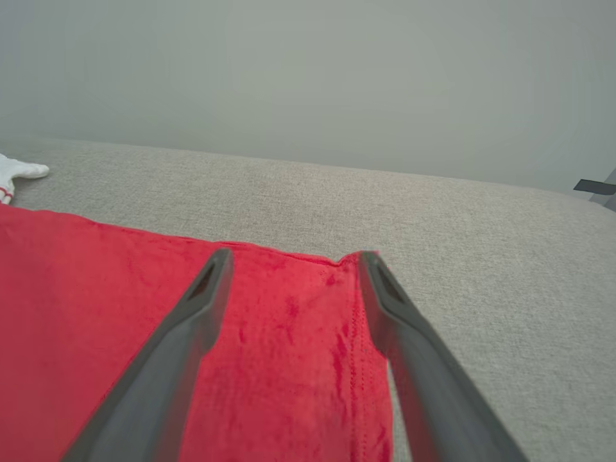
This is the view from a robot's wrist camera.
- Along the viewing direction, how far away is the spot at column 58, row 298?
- Roughly 6.1 in
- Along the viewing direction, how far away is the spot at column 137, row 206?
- Roughly 8.5 in
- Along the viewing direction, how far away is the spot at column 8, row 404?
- Roughly 4.6 in
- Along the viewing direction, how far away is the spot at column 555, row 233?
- Roughly 10.4 in
